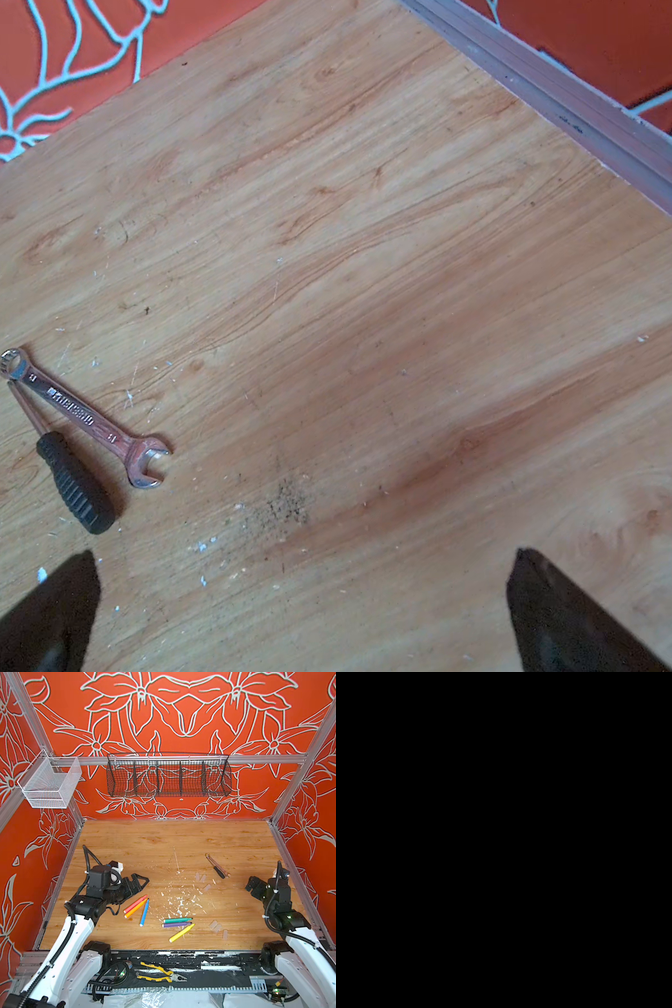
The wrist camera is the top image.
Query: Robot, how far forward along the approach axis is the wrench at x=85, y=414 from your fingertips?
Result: 0.160 metres
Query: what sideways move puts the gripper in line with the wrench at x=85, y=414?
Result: 0.135 metres left
